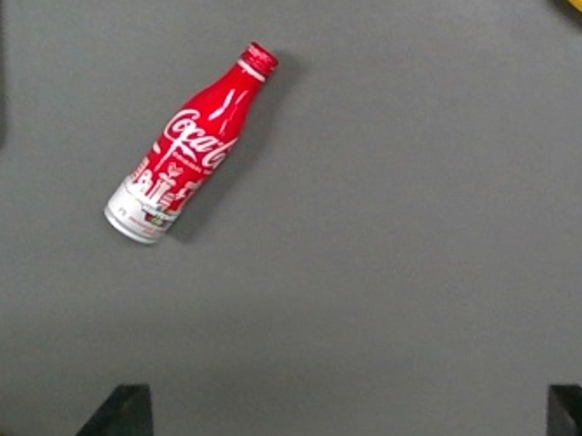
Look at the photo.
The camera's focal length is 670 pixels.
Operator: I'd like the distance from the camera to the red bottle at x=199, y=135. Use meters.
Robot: 0.530 meters.
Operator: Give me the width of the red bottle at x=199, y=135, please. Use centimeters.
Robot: 5.2 centimeters.
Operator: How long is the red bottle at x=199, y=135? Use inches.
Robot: 7.6 inches.
